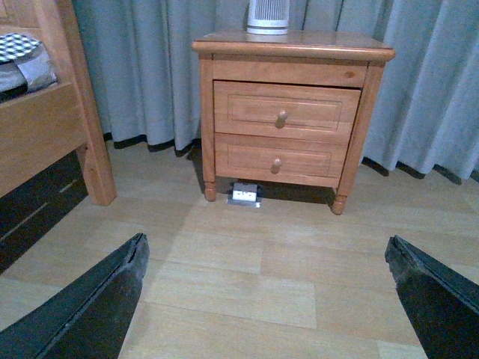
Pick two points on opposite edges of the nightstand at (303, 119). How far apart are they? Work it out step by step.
Actual span ≈ 42.7 cm
Opposite edges: (202, 108), (367, 126)
Apparent span = sqrt((367 - 202)^2 + (126 - 108)^2) = 166 px
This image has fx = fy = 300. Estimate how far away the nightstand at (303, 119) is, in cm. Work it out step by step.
Distance from the camera = focal length * actual span / apparent span = 300 * 42.7 / 166 = 77.2 cm
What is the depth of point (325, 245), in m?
0.823
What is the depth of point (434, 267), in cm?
8.2
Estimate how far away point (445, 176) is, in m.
1.151
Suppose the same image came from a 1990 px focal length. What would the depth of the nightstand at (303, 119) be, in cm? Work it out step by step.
Distance from the camera = focal length * actual span / apparent span = 1990 * 42.7 / 166 = 511.9 cm
